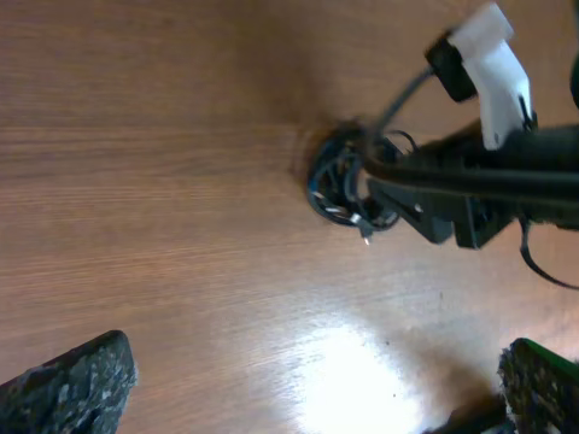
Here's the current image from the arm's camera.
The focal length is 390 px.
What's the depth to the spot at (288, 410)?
14.3 inches
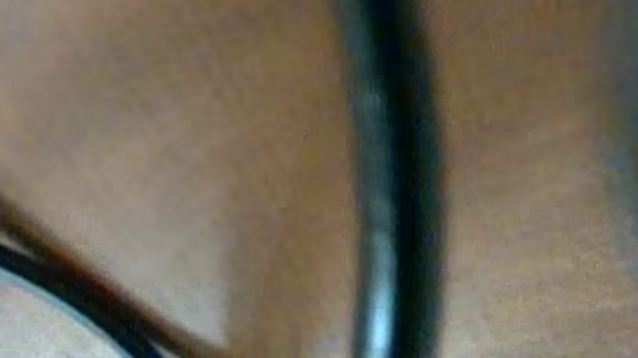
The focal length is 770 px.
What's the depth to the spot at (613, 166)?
3.4 inches
